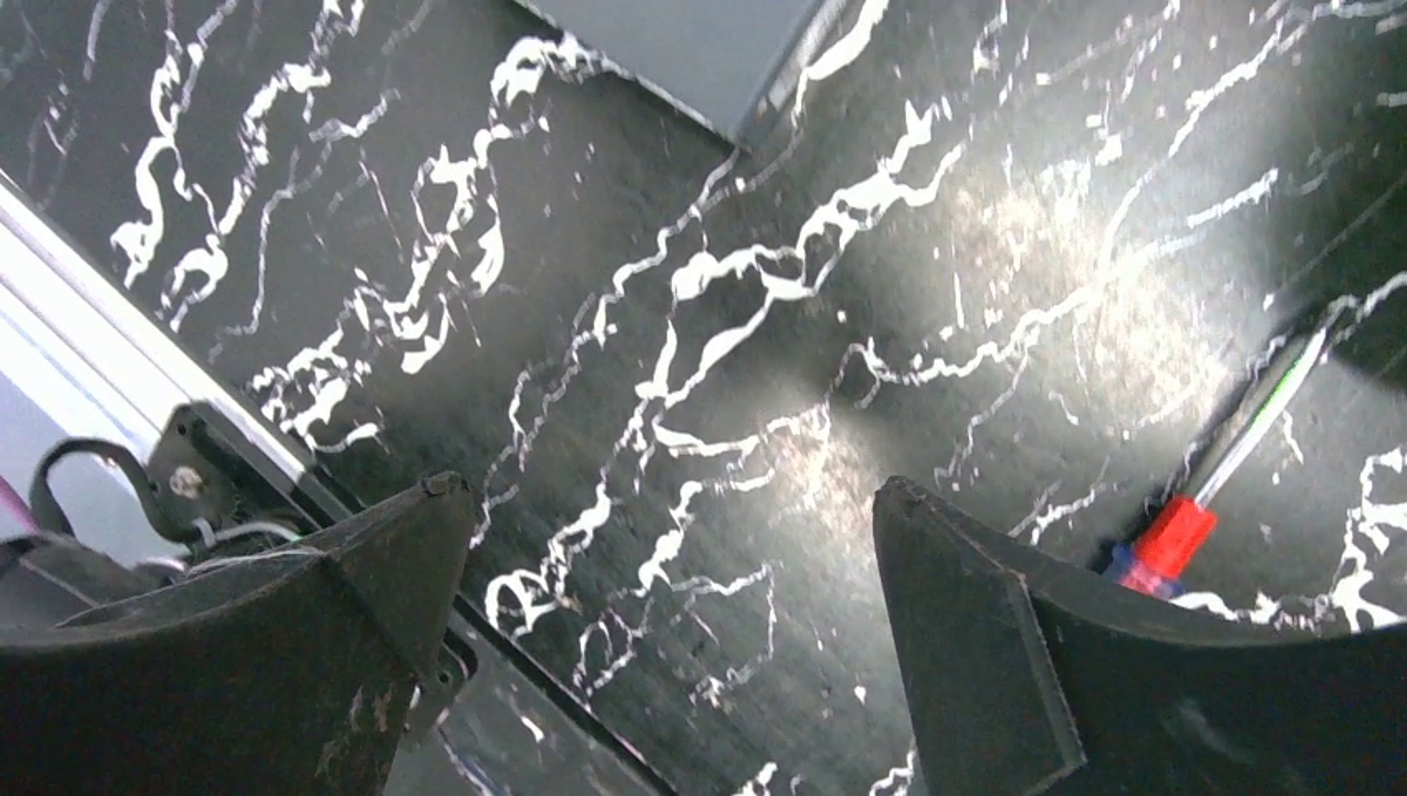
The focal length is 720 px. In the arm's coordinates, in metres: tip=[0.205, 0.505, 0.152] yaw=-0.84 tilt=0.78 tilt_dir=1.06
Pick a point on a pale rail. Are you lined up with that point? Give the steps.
Pale rail: at (58, 305)
Spot straight below the gripper: (784, 402)
Gap right in the picture ≈ -0.379 m
Gap up in the picture ≈ 0.036 m
Picture right, in the arm's axes = (cos(yaw), sin(yaw)) = (cos(-0.84), sin(-0.84)) = (0.667, -0.745)
Picture up, in the arm's axes = (-sin(yaw), cos(yaw)) = (0.745, 0.667)
Move = gap right × picture right + gap up × picture up = -0.379 × (0.667, -0.745) + 0.036 × (0.745, 0.667) = (-0.226, 0.306) m
New position = tip + move = (0.205, 0.505) + (-0.226, 0.306) = (-0.021, 0.811) m
Distance to move = √((-0.226)² + 0.306²) = 0.380 m
Lined up (within 0.02 m)? 0.380 ≥ 0.02, so no
